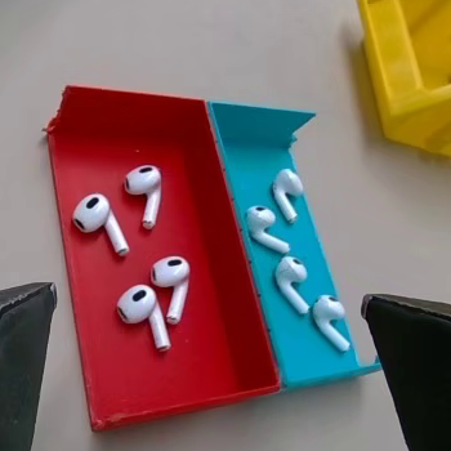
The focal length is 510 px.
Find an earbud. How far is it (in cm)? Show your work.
Pixel: (94, 214)
Opposite edges: (80, 201), (128, 249)
Size in the image = sqrt((128 - 80)^2 + (249 - 201)^2) = 68 px
Actual size ≈ 3.0 cm
Depth = focal length * actual size / size in the image = 510 * 3.0 / 68 = 22.5 cm
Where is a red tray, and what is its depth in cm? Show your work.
Pixel: (105, 133)
Opposite edges: (67, 262), (238, 226)
Size in the image = sqrt((238 - 67)^2 + (262 - 226)^2) = 175 px
Actual size ≈ 7.9 cm
Depth = focal length * actual size / size in the image = 510 * 7.9 / 175 = 23.0 cm
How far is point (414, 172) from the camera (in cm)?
35.3
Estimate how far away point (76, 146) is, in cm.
24.9
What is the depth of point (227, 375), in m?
0.232
